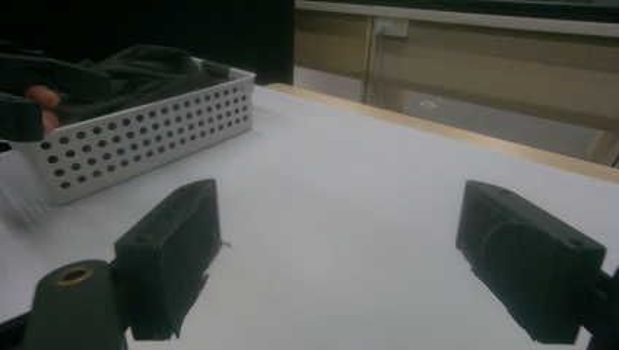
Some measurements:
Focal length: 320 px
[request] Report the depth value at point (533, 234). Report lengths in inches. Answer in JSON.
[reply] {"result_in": 2.8}
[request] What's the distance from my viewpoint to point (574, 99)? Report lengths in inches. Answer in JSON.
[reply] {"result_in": 51.3}
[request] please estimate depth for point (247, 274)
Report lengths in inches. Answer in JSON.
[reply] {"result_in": 10.1}
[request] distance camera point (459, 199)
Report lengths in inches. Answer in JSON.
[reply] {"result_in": 13.6}
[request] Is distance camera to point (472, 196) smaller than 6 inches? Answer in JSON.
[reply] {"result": true}
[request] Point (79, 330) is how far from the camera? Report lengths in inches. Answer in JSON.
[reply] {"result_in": 1.9}
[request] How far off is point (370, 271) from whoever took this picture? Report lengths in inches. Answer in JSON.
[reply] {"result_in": 10.3}
